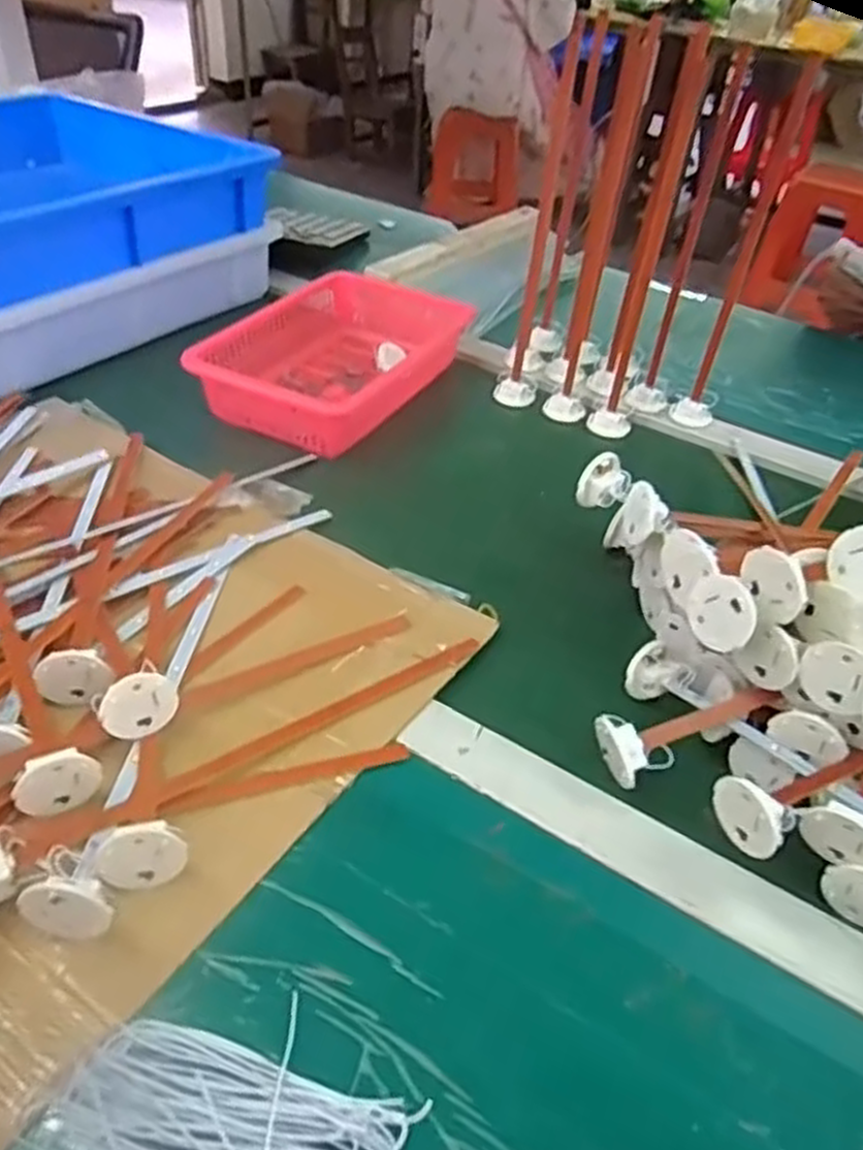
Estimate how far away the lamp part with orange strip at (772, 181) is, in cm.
67.5
